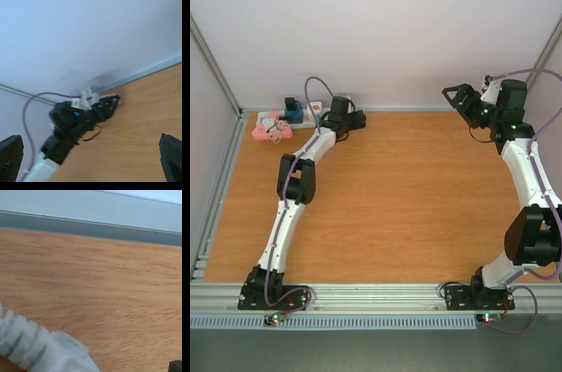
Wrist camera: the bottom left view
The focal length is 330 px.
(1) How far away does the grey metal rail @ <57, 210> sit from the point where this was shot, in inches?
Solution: 6.1 inches, roughly.
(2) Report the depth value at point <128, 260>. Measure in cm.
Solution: 15.0 centimetres from the camera.
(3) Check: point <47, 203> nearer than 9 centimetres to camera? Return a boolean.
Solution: False
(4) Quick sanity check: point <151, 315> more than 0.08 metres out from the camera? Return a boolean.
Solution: True
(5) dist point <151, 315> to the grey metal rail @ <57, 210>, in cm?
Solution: roughly 6.5 centimetres
